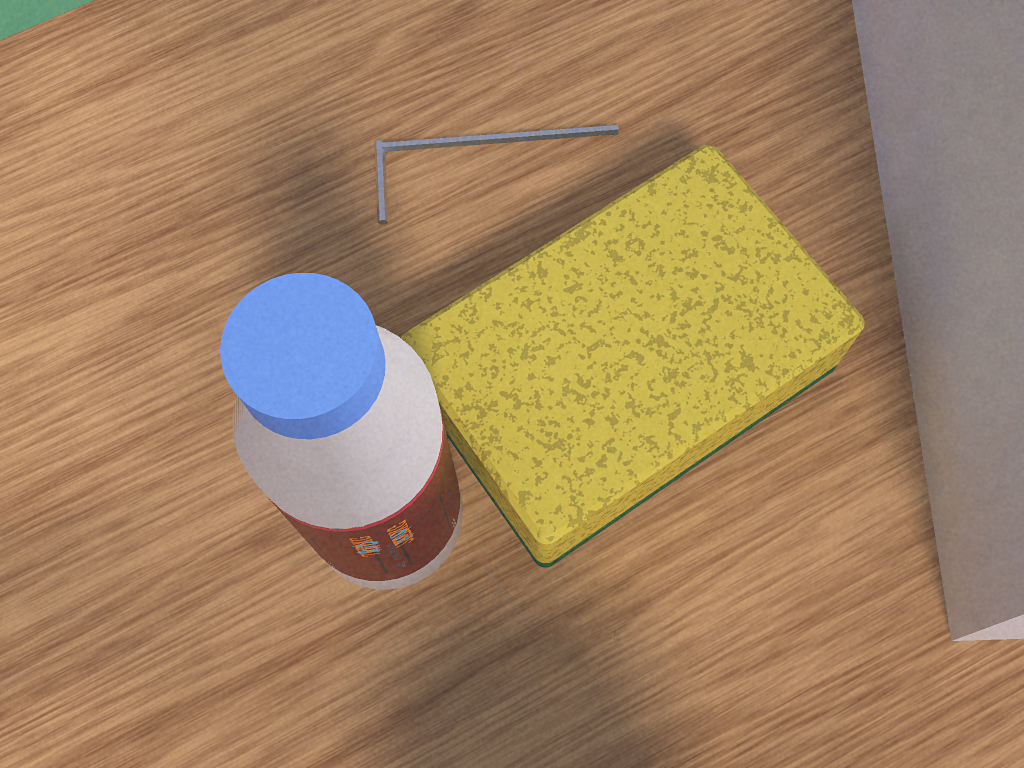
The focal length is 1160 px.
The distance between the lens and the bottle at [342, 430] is 228 millimeters.
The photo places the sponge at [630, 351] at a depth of 329 millimeters.
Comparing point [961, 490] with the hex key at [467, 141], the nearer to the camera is point [961, 490].
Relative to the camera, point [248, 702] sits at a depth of 334 millimeters.
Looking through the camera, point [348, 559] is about 302 millimeters away.
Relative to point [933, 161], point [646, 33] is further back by 71 millimeters.
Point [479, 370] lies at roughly 328 millimeters from the camera.
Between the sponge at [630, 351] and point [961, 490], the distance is 101 millimeters.
